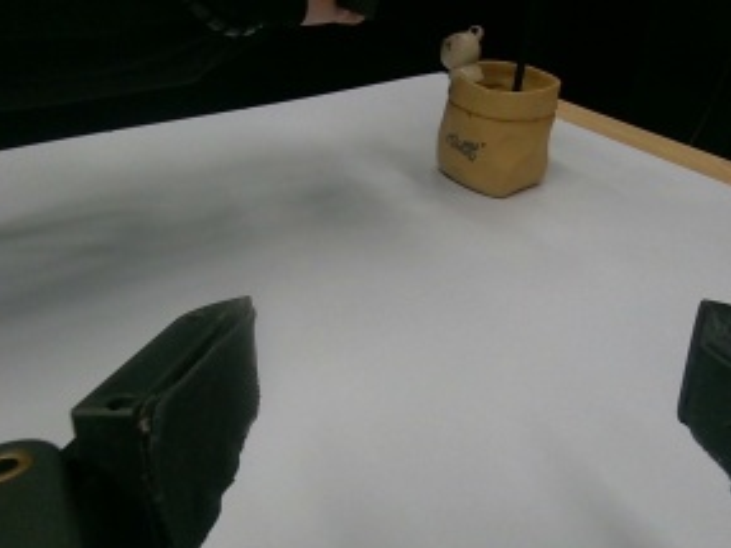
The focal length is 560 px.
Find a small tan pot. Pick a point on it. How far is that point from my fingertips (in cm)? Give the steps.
Where the fingertips would meet: at (458, 337), depth ≈ 11.2 cm
Small tan pot: at (497, 126), depth ≈ 37.2 cm
Ahead = object depth - fingertip depth = 37.2 - 11.2 = 26.0 cm
Right of the fingertips ≈ 4.7 cm
Down from the fingertips ≈ -12.7 cm
Straight-line distance = √(ahead² + right² + down²) = √(26.0² + 4.7² + (-12.7)²) = 29.3 cm
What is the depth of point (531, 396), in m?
0.249
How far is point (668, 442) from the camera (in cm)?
22.9
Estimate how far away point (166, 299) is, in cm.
30.2
